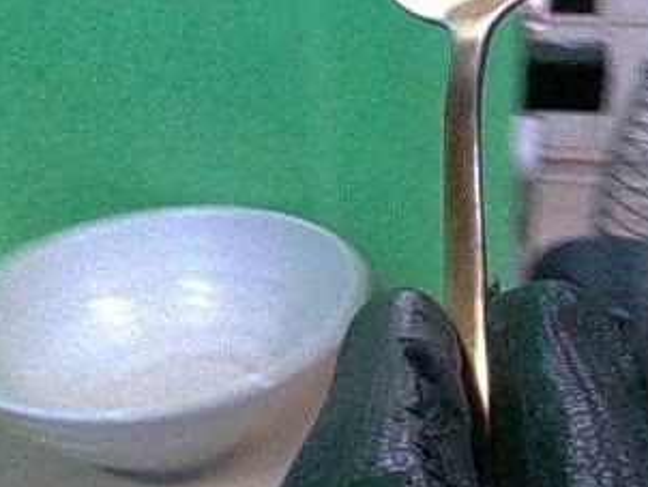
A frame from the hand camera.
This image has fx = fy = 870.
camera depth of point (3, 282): 363 millimetres.
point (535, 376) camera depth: 74 millimetres.
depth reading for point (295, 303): 363 millimetres.
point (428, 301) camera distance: 91 millimetres.
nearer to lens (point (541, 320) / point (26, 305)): Point (541, 320).
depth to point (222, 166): 394 millimetres.
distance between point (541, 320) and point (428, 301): 14 millimetres.
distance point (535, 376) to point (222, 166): 329 millimetres.
